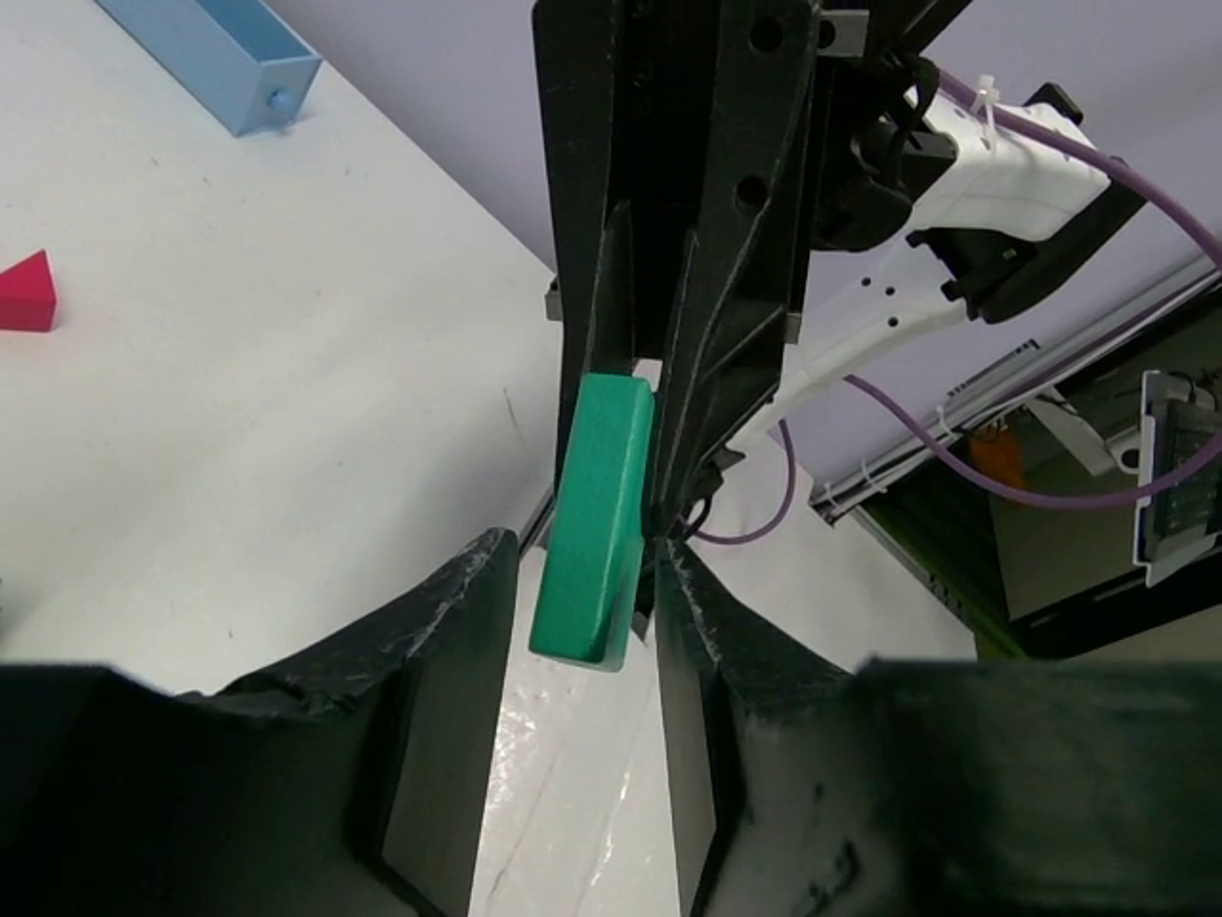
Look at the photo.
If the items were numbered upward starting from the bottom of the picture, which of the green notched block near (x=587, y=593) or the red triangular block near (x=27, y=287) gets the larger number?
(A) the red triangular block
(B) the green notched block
(A) the red triangular block
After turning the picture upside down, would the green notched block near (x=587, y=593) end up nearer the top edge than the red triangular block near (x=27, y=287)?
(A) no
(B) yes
(B) yes
